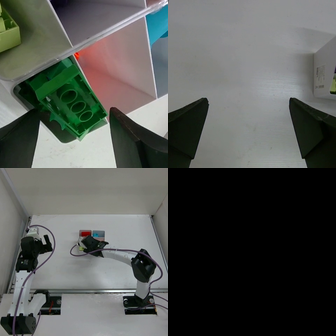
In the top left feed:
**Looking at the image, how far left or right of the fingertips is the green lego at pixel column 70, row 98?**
Left 0.2 centimetres.

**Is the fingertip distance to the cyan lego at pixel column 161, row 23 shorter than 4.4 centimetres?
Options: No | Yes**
No

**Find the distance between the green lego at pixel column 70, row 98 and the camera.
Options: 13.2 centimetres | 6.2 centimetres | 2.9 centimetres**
13.2 centimetres

